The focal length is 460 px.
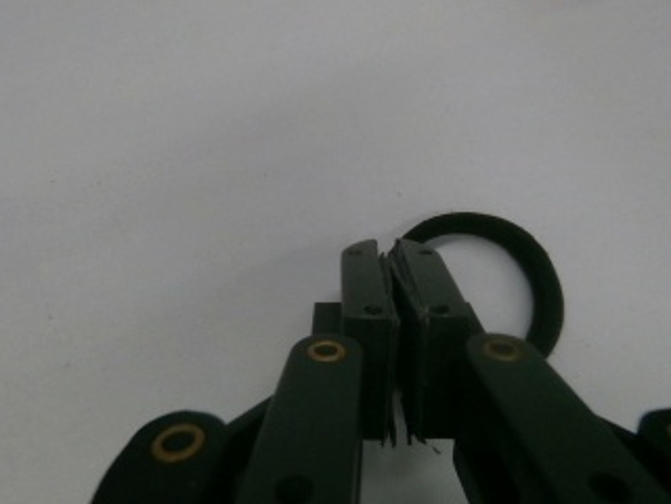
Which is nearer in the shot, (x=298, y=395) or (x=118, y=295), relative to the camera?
(x=298, y=395)

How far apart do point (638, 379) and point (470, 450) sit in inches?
2.48

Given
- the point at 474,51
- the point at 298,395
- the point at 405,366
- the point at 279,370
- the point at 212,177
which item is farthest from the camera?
the point at 474,51

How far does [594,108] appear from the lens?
0.14 metres

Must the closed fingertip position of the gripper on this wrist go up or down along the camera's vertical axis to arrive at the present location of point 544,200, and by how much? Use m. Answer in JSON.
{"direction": "up", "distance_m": 0.022}

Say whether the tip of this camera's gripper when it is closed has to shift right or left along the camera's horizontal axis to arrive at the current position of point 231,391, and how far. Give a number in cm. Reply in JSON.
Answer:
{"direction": "left", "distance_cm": 3.5}

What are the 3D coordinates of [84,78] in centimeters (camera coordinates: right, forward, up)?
(-8.1, 14.6, 5.6)

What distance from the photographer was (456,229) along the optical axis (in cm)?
12.1

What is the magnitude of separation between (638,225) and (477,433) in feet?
0.30

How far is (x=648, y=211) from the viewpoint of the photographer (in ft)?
0.42

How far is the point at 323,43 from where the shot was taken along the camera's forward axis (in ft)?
0.50

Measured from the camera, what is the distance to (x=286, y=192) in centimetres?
12.9

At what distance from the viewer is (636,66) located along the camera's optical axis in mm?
148

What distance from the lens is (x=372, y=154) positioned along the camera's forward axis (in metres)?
0.13

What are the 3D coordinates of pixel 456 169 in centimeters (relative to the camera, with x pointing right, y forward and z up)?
(3.5, 13.2, 2.4)

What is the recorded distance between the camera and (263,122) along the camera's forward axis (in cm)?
13.9

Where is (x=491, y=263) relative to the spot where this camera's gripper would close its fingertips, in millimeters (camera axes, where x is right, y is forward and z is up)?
(31, 6, 5)

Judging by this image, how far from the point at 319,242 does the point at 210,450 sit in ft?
0.24

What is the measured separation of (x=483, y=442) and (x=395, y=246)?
0.176 feet

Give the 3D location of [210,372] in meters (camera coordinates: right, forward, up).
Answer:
(-0.030, 0.109, -0.029)

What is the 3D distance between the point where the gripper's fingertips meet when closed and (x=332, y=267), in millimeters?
13

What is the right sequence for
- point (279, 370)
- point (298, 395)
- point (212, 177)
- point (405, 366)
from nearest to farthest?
point (298, 395) < point (405, 366) < point (279, 370) < point (212, 177)

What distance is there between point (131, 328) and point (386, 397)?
69 millimetres

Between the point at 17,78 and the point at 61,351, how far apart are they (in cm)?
9.5

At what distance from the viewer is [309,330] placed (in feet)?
0.37

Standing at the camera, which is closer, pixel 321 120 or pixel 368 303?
pixel 368 303
